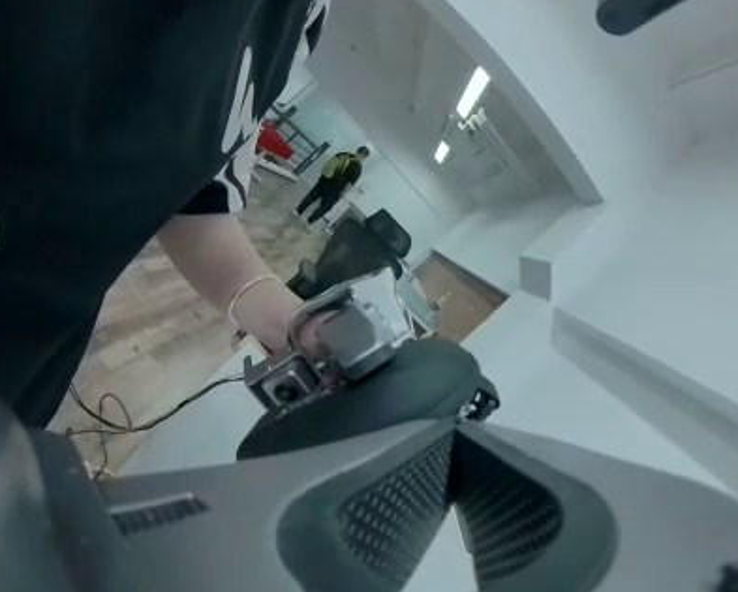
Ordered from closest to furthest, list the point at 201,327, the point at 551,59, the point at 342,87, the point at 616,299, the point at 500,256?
1. the point at 616,299
2. the point at 551,59
3. the point at 201,327
4. the point at 500,256
5. the point at 342,87

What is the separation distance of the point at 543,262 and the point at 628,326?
61.0 centimetres

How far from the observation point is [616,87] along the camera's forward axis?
3.252ft

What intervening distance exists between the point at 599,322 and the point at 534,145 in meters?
3.199

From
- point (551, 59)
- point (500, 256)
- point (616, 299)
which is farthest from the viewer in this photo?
point (500, 256)

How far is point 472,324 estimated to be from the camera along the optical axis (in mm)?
2281

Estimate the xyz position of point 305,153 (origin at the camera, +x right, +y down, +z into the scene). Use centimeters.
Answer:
(-152.5, -307.0, 597.1)

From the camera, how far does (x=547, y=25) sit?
994mm

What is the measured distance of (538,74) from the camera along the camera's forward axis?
1.082m

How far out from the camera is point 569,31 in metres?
0.971

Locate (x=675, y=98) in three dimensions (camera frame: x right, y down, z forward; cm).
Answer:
(191.2, -135.3, 87.4)

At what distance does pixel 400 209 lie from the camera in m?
5.875

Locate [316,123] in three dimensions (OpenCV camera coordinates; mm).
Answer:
(-1342, -3748, 5818)

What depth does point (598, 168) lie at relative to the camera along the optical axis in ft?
3.700

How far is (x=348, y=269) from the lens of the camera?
68.23 inches

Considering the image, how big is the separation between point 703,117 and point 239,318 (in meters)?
2.532

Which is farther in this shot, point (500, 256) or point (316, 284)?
point (500, 256)

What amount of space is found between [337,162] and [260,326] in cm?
493.2

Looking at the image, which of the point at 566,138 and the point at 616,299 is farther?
the point at 566,138

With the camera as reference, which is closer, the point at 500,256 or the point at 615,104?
the point at 615,104

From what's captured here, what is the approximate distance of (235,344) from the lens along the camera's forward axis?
1.815 meters

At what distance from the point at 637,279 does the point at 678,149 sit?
1268 millimetres

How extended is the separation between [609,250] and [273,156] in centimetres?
599.9
